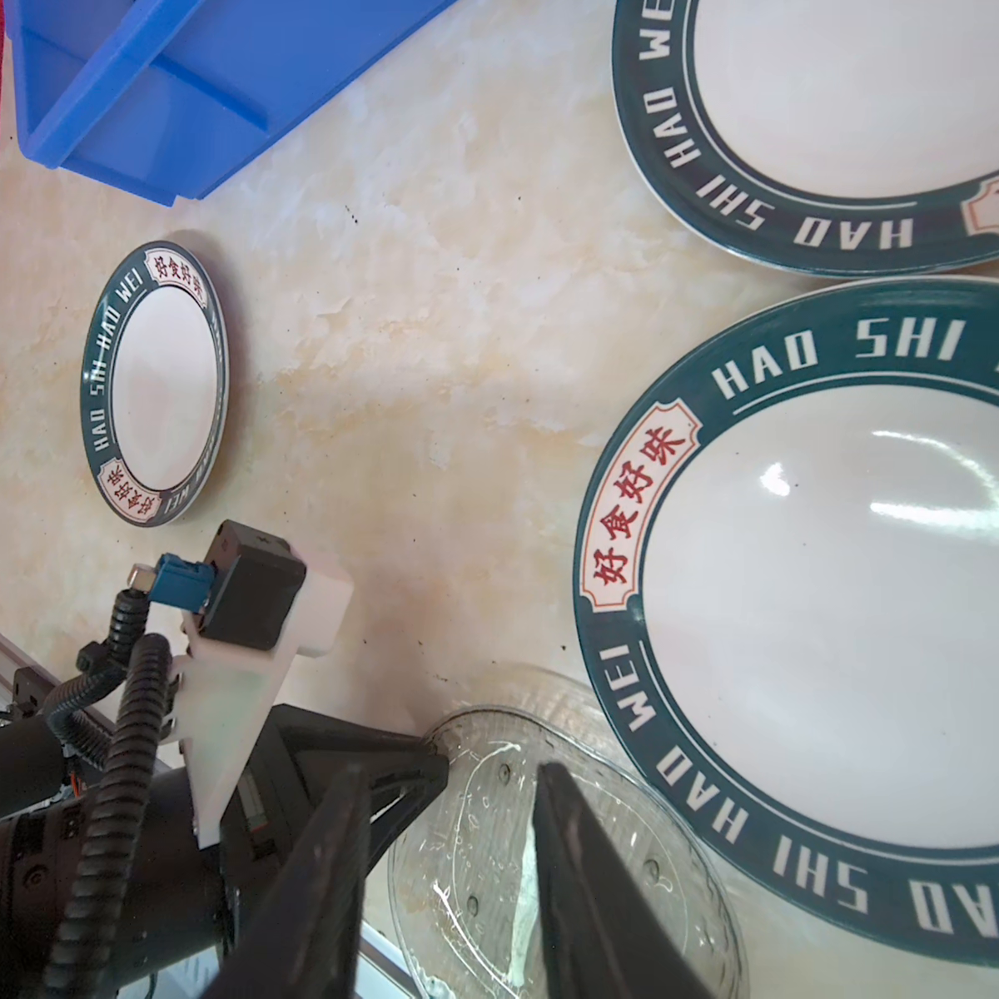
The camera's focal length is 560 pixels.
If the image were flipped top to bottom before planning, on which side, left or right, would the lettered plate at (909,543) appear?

right

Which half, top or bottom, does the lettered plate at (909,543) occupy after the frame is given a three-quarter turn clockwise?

top

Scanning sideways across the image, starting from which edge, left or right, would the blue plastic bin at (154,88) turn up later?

right

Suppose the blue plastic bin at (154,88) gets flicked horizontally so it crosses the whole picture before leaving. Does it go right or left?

right

